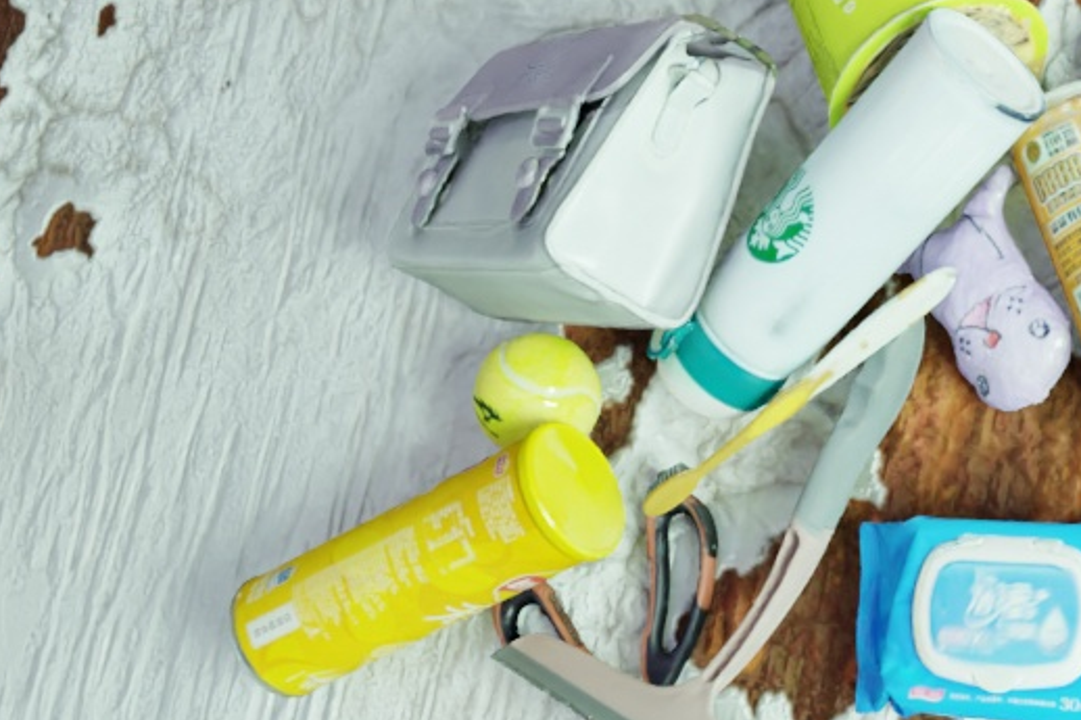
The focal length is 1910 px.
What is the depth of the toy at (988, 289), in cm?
89.2
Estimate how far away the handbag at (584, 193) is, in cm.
94.5
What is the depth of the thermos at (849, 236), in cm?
88.6
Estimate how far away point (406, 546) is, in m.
0.931
